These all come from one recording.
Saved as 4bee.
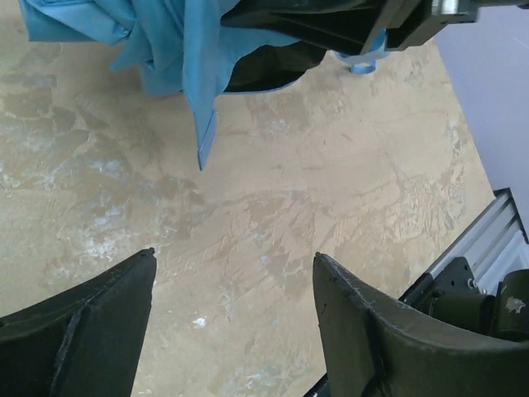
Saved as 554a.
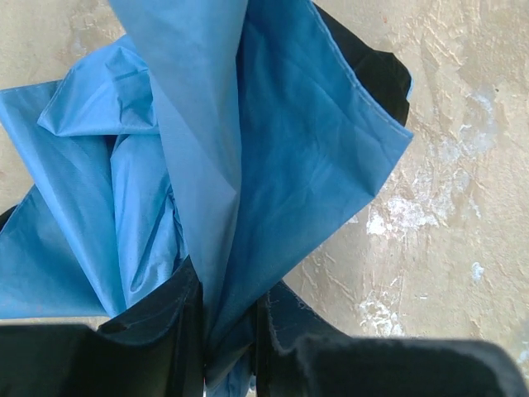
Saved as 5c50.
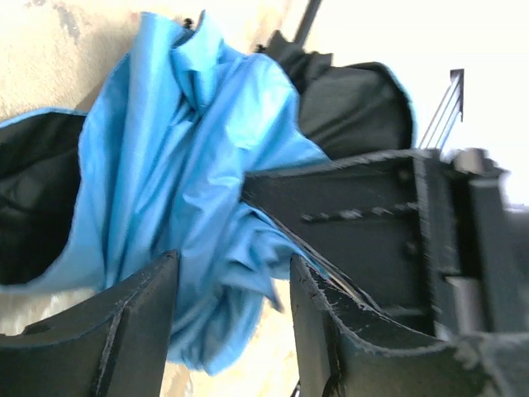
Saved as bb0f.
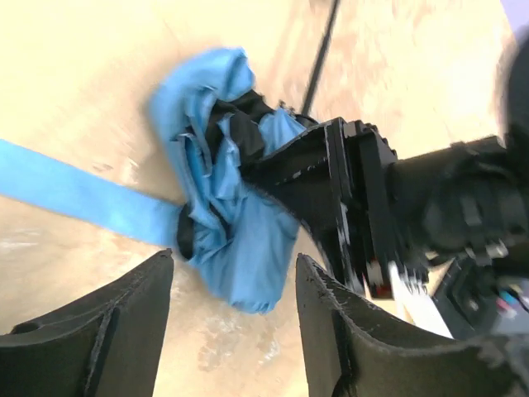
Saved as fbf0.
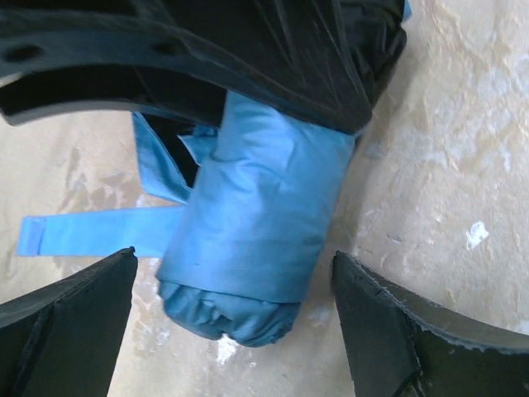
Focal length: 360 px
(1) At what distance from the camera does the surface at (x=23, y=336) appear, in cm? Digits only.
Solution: 7.2
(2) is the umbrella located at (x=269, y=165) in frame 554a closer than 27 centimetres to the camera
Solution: yes
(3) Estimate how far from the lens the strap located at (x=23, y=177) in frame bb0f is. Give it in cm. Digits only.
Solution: 21.4
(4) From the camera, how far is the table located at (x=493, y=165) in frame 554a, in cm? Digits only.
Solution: 17.9
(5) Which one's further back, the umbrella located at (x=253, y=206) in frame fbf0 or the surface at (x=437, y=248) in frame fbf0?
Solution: surface at (x=437, y=248) in frame fbf0
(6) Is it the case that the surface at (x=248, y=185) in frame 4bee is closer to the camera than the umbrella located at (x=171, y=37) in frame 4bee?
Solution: no
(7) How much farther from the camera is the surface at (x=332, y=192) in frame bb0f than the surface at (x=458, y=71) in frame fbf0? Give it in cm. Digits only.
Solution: 3.6
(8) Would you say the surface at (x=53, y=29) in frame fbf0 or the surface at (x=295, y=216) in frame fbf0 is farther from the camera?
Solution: surface at (x=295, y=216) in frame fbf0
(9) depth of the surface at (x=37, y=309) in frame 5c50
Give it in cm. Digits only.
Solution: 13.2
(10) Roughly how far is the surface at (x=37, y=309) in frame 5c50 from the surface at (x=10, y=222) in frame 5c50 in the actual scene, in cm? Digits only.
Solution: 3.8
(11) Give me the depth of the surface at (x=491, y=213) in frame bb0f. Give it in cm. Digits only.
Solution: 17.2
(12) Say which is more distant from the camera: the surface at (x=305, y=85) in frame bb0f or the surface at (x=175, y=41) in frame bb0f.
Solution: surface at (x=305, y=85) in frame bb0f
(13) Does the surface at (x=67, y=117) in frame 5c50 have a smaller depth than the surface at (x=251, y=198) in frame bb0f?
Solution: yes
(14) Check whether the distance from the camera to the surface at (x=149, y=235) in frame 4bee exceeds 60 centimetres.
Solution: no
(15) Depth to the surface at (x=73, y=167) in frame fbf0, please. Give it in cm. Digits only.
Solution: 26.9
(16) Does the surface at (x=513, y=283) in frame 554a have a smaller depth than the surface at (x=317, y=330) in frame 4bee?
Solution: yes
